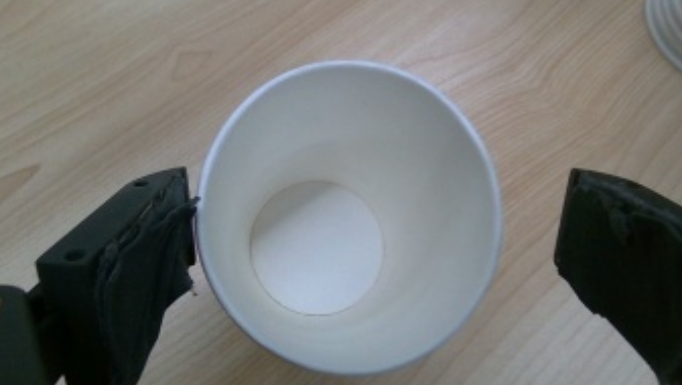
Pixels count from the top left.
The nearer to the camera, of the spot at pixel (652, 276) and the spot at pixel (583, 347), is the spot at pixel (652, 276).
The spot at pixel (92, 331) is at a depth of 6 cm.
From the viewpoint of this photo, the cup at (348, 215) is 18 cm away.
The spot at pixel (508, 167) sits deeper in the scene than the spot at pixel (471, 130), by 10 cm.
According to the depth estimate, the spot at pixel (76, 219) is 17 cm from the camera.
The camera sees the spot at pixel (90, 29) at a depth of 19 cm.
